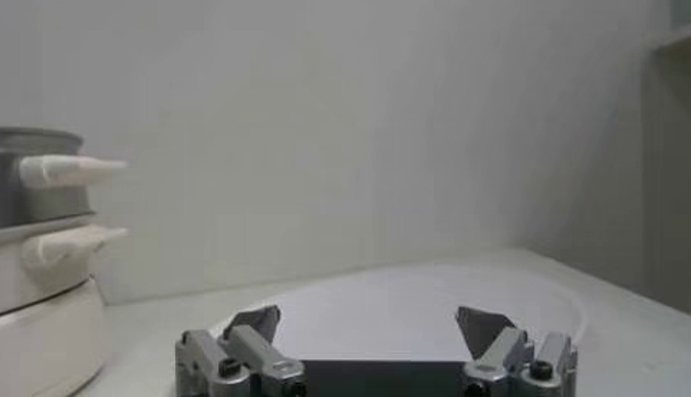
> Estimate depth: the point at (249, 30).
Options: 629.8 centimetres | 69.5 centimetres | 302.1 centimetres | 144.9 centimetres
69.5 centimetres
> Is the point at (562, 279) located more distant from the camera compared to the point at (191, 110)?
Options: No | Yes
No
> In this picture, how far from the camera is the point at (335, 269)?
Options: 126.8 centimetres | 382.1 centimetres | 73.0 centimetres | 220.1 centimetres
73.0 centimetres
> The point at (295, 56) vs the point at (334, 321): is the first one farther from the camera?
Options: No | Yes
Yes
> Camera distance of the point at (644, 206)?
Options: 125.6 centimetres | 45.5 centimetres | 27.4 centimetres | 75.6 centimetres
75.6 centimetres
